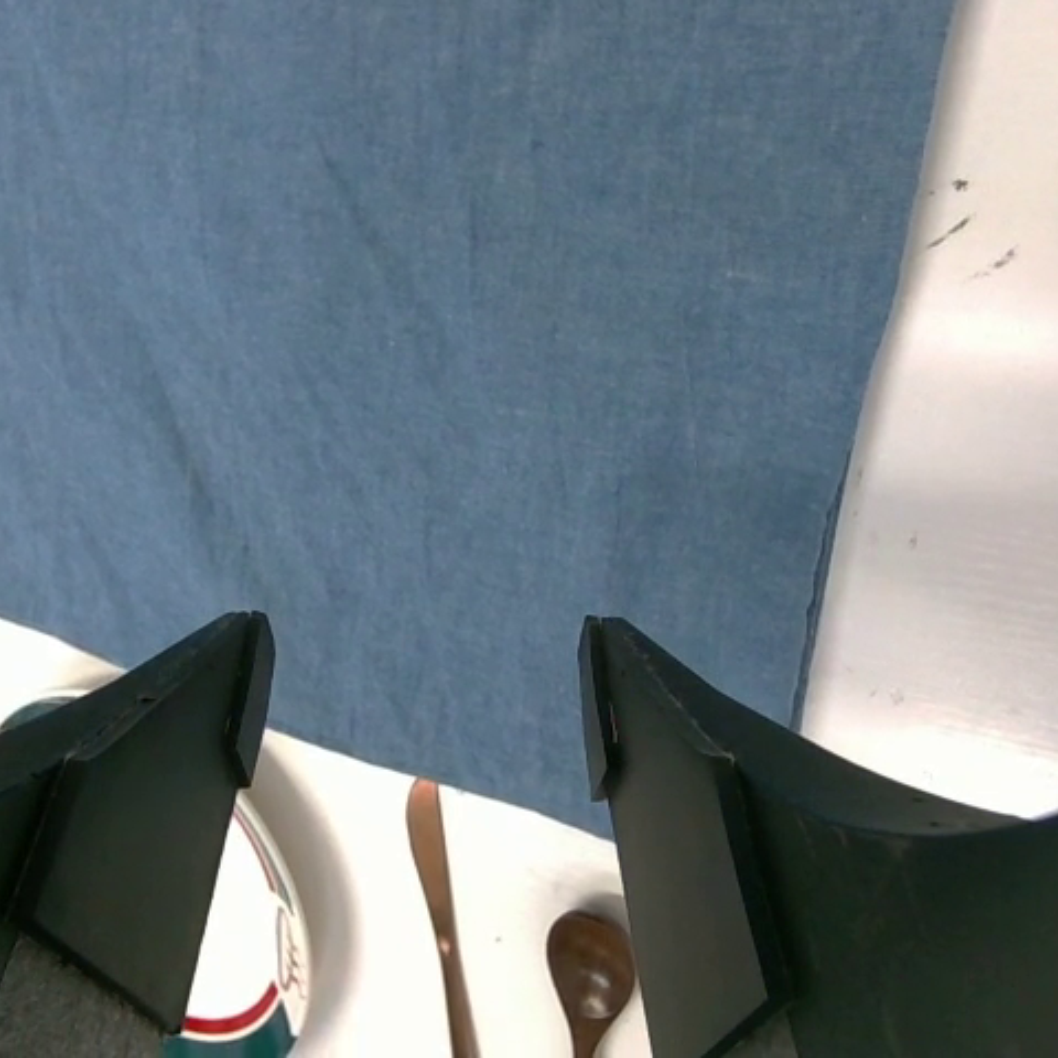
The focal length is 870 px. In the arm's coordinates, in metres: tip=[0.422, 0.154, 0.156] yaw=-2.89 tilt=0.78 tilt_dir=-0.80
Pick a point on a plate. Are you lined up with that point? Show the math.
Plate: at (247, 1003)
Going straight down, the gripper lands at: (628, 503)
Offset right in the image ≈ -0.166 m
Offset up in the image ≈ -0.249 m
Image right, in the arm's axes = (cos(yaw), sin(yaw)) = (cos(-2.89), sin(-2.89)) = (-0.969, -0.249)
Image up, in the arm's axes = (-sin(yaw), cos(yaw)) = (0.249, -0.969)
Move = offset right · image right + offset up · image up = -0.166 · (-0.969, -0.249) + (-0.249) · (0.249, -0.969) = (0.099, 0.283) m
Goal = tip + move = (0.422, 0.154) + (0.099, 0.283) = (0.521, 0.437) m
Length of the move = √(0.099² + 0.283²) = 0.300 m
Lined up (within 0.02 m)? 0.300 ≥ 0.02, so no
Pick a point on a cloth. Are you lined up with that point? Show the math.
Cloth: at (428, 331)
Going straight down, the gripper lands at: (628, 503)
Offset right in the image ≈ -0.068 m
Offset up in the image ≈ 0.050 m
Image right, in the arm's axes = (cos(yaw), sin(yaw)) = (cos(-2.89), sin(-2.89)) = (-0.969, -0.249)
Image up, in the arm's axes = (-sin(yaw), cos(yaw)) = (0.249, -0.969)
Move = offset right · image right + offset up · image up = -0.068 · (-0.969, -0.249) + 0.050 · (0.249, -0.969) = (0.078, -0.032) m
Goal = tip + move = (0.422, 0.154) + (0.078, -0.032) = (0.500, 0.122) m
Length of the move = √(0.078² + (-0.032)²) = 0.084 m
Lined up (within 0.02 m)? 0.084 ≥ 0.02, so no
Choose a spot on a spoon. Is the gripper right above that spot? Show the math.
Spoon: at (591, 948)
Going straight down, the gripper lands at: (628, 503)
Offset right in the image ≈ -0.004 m
Offset up in the image ≈ -0.155 m
Image right, in the arm's axes = (cos(yaw), sin(yaw)) = (cos(-2.89), sin(-2.89)) = (-0.969, -0.249)
Image up, in the arm's axes = (-sin(yaw), cos(yaw)) = (0.249, -0.969)
Move = offset right · image right + offset up · image up = -0.004 · (-0.969, -0.249) + (-0.155) · (0.249, -0.969) = (-0.035, 0.151) m
Goal = tip + move = (0.422, 0.154) + (-0.035, 0.151) = (0.387, 0.305) m
Length of the move = √((-0.035)² + 0.151²) = 0.155 m
Lined up (within 0.02 m)? 0.155 ≥ 0.02, so no
